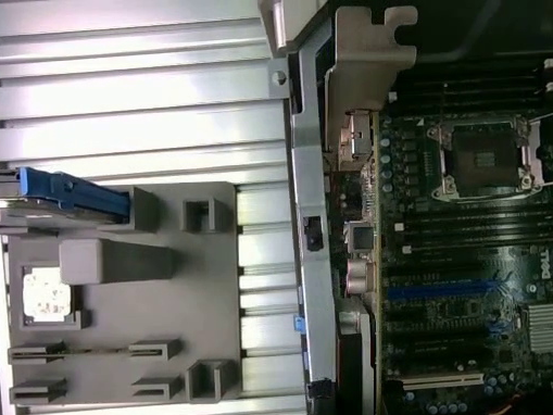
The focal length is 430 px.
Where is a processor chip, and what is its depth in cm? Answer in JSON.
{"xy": [47, 298], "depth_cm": 39.2}
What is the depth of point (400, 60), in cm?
12.9
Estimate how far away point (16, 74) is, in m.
0.413
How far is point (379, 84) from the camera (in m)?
0.139
